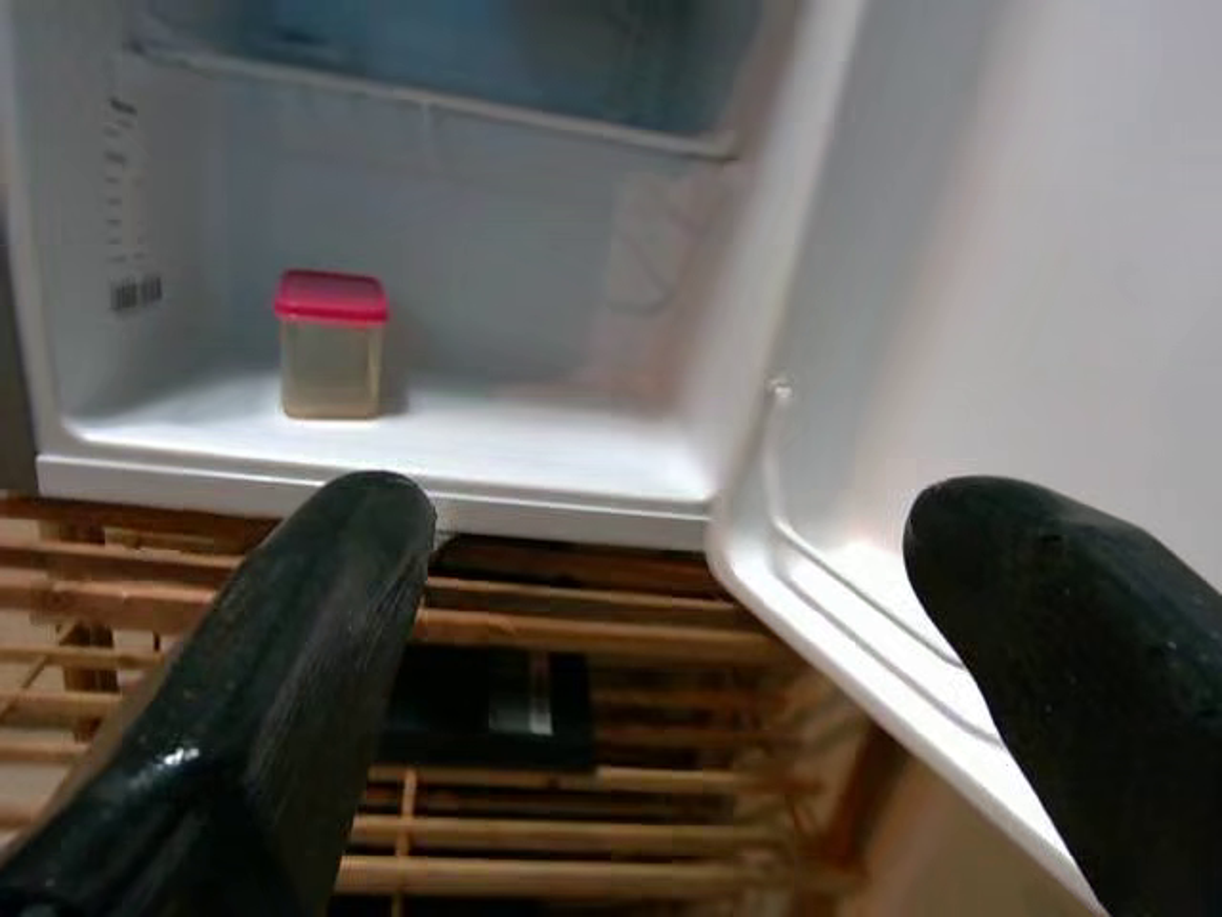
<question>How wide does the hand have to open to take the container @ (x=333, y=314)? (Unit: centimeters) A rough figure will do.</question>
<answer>5cm</answer>
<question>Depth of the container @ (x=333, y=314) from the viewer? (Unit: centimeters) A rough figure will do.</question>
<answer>44cm</answer>
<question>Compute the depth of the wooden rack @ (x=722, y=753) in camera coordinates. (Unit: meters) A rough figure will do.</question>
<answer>0.68m</answer>
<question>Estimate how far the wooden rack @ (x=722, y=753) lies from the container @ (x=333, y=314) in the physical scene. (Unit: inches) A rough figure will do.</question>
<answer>19in</answer>
